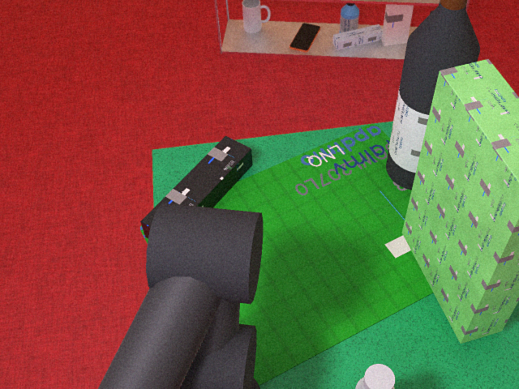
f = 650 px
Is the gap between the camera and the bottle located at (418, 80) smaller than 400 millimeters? nope
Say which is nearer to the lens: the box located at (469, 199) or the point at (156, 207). the box located at (469, 199)
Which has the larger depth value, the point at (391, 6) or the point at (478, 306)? the point at (391, 6)
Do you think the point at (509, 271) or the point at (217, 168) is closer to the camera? the point at (509, 271)
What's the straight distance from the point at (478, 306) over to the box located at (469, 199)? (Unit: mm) around 131 millimeters
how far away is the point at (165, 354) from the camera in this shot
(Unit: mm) around 560 millimeters
